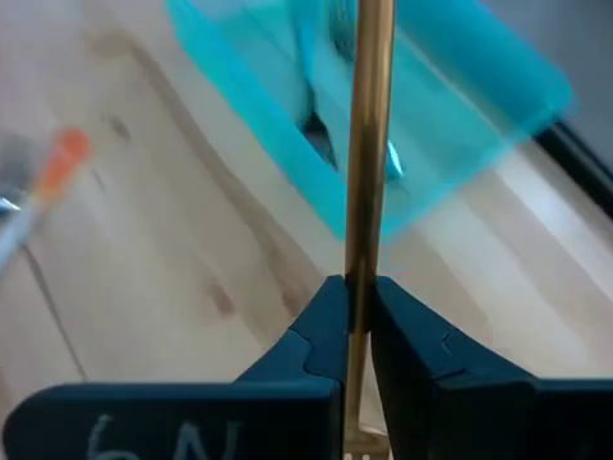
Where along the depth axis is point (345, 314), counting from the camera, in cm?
approximately 8.2 centimeters
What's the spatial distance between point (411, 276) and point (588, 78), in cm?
approximately 158.8 centimeters
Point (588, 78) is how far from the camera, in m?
approximately 1.418 meters
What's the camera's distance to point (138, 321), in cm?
approximately 24.3 centimeters
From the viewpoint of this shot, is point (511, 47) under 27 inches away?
yes
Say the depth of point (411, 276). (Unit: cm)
approximately 27.1 centimeters
